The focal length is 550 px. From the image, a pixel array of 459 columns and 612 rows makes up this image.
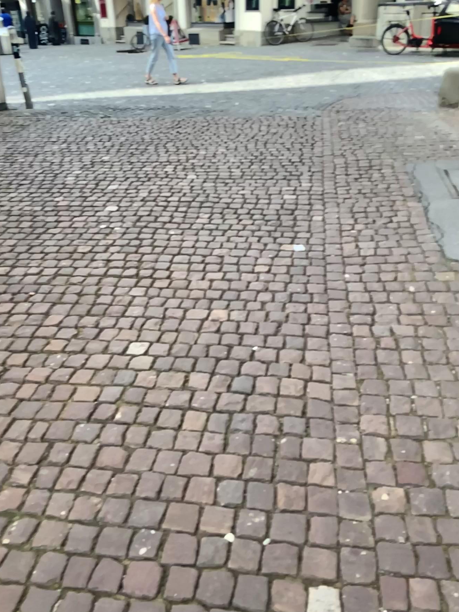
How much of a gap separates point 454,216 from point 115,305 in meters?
2.35

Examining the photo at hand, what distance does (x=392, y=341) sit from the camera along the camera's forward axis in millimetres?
2554

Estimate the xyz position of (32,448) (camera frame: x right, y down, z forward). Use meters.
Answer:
(-0.75, 0.54, 2.09)

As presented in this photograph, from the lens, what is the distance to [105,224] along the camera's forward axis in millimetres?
4089

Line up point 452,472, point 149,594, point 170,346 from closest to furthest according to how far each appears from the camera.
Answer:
1. point 149,594
2. point 452,472
3. point 170,346

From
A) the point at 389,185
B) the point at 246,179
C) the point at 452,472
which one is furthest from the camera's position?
the point at 246,179

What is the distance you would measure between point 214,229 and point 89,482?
7.60 ft

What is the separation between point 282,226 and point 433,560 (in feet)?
8.67

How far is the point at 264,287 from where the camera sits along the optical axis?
3116 mm

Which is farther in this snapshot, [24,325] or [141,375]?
[24,325]

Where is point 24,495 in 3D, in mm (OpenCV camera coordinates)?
(-704, 650, 1891)

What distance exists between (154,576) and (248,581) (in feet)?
0.89

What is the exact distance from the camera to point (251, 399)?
7.41 ft

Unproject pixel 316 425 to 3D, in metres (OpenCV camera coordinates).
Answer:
(0.33, 0.46, 2.11)

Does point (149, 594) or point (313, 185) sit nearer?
point (149, 594)

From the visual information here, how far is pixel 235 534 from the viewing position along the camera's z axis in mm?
1693

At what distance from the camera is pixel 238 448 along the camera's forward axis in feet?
6.61

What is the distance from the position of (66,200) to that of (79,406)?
9.06ft

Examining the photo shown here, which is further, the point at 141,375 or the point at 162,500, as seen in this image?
the point at 141,375

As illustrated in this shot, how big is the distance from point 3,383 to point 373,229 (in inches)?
99.7

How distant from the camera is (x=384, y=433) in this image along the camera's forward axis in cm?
205

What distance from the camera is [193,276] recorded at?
3.28 meters

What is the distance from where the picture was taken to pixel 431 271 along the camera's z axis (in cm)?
314
